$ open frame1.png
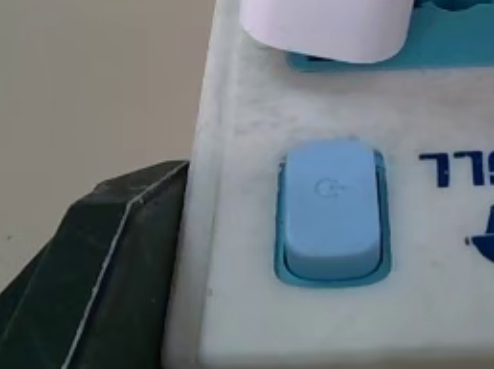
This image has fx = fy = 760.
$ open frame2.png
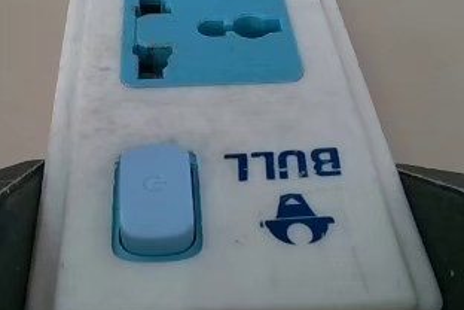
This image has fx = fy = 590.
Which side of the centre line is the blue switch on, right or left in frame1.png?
right
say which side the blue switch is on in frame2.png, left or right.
left
